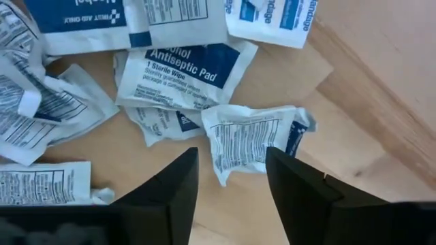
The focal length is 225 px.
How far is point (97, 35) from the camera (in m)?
0.091
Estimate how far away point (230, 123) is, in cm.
11.5
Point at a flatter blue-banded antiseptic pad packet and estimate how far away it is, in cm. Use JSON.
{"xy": [184, 75], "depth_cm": 10.2}
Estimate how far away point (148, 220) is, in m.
0.045
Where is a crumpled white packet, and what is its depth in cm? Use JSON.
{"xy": [253, 138], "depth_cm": 12.1}
